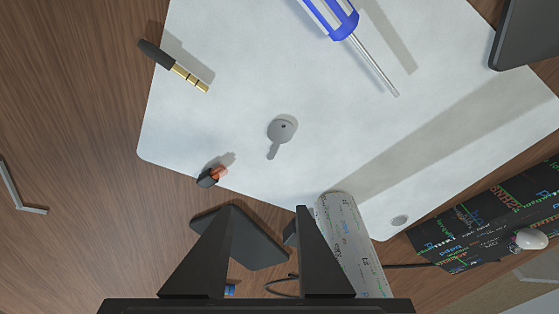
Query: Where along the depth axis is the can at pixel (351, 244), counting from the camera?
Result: approx. 20.8 cm
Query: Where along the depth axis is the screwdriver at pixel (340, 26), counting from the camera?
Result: approx. 13.9 cm
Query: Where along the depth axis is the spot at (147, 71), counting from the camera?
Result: approx. 17.3 cm
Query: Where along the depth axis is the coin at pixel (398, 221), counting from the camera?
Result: approx. 30.6 cm
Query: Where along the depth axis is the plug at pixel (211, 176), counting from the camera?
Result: approx. 22.8 cm
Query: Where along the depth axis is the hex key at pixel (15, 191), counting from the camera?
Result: approx. 24.4 cm
